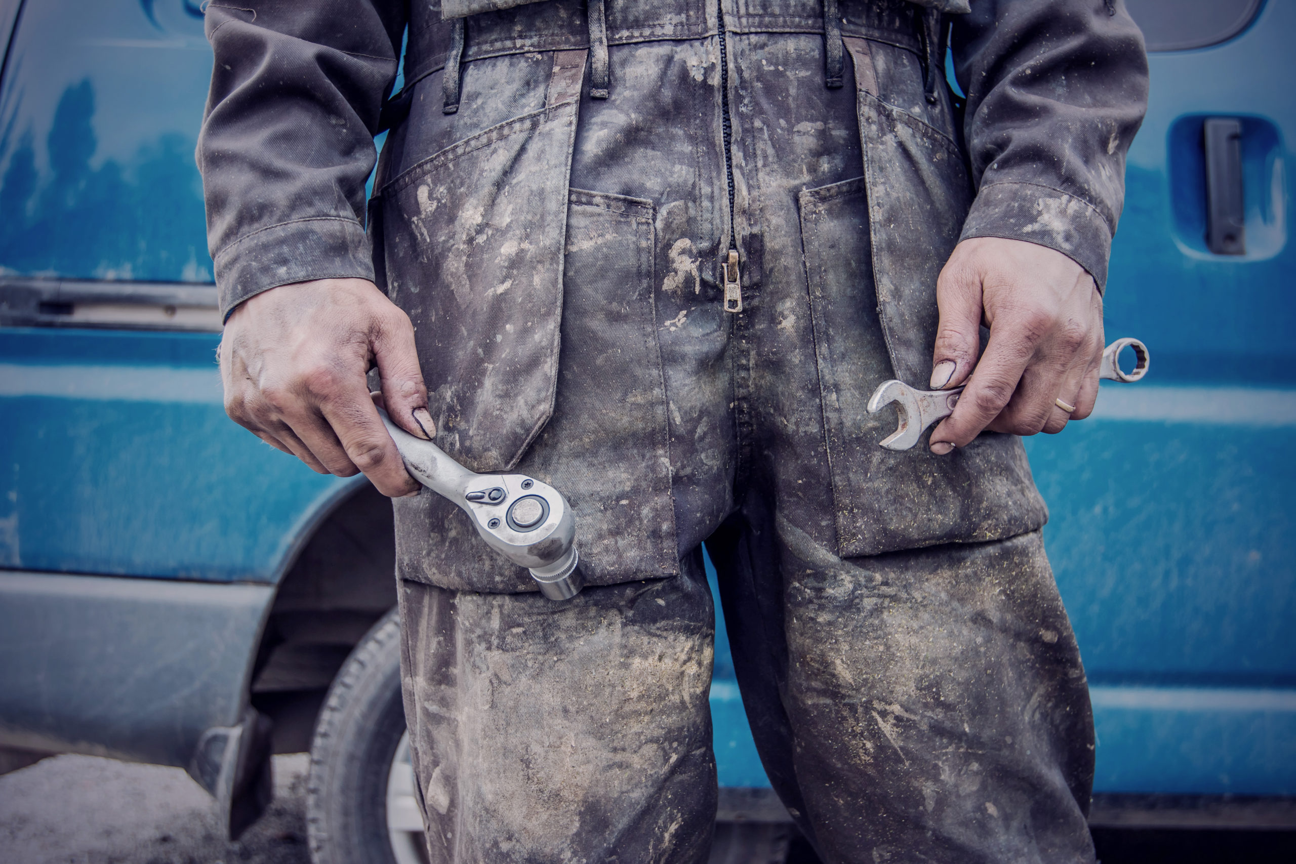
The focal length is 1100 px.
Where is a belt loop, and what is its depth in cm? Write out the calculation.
Position in the image: (931, 52)
Opposite edges: (929, 9), (933, 104)
Size in the image = sqrt((933 - 929)^2 + (104 - 9)^2) = 95 px
Physical size ≈ 7.1 cm
Distance from the camera = focal length * physical size / size in the image = 1100 * 7.1 / 95 = 82.2 cm
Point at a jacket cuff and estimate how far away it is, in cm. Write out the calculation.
Position in the image: (290, 258)
Opposite edges: (216, 276), (368, 240)
Size in the image = sqrt((368 - 216)^2 + (276 - 240)^2) = 156 px
Physical size ≈ 10.0 cm
Distance from the camera = focal length * physical size / size in the image = 1100 * 10.0 / 156 = 70.5 cm
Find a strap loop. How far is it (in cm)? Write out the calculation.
Position in the image: (452, 69)
Opposite edges: (447, 113), (459, 18)
Size in the image = sqrt((459 - 447)^2 + (113 - 18)^2) = 96 px
Physical size ≈ 6.6 cm
Distance from the camera = focal length * physical size / size in the image = 1100 * 6.6 / 96 = 75.6 cm
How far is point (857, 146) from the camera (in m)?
0.775
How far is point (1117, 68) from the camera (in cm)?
78.5
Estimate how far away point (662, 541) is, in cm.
74.1
